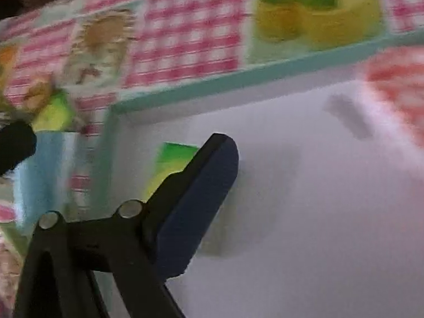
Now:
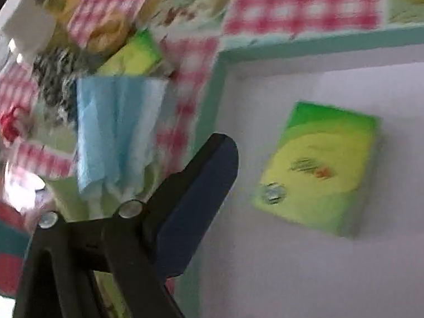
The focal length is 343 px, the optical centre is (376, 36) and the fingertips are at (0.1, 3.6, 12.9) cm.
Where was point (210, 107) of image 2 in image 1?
[105, 155]
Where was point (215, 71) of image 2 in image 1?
[107, 123]
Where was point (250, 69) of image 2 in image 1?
[139, 118]
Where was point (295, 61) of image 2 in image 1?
[173, 107]
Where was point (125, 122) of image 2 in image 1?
[49, 171]
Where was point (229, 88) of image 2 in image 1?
[122, 137]
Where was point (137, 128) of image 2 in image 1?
[58, 175]
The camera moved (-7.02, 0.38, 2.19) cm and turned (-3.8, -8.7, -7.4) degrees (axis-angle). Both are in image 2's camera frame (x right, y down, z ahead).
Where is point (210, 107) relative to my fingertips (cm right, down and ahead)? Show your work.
Same point in image 1: (105, 155)
Lens distortion: too large to triangulate
Estimated depth ≈ 18.3 cm
Right of the camera ≈ -9.9 cm
Down from the camera ≈ 4.2 cm
From the fingertips = (right, down, depth) - fingertips = (-9.9, 4.2, 18.3) - (0.1, 3.6, 12.9) = (-10.0, 0.6, 5.4) cm
Is that point where the fingertips would close? no
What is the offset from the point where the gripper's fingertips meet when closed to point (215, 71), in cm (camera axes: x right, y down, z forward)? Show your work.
Same point in image 1: (107, 123)
Lens distortion: too large to triangulate
Estimated depth ≈ 19.3 cm
Right of the camera ≈ -9.9 cm
Down from the camera ≈ 2.1 cm
From the fingertips = (right, down, depth) - fingertips = (-9.9, 2.1, 19.3) - (0.1, 3.6, 12.9) = (-10.0, -1.5, 6.4) cm
Is that point where the fingertips would close? no
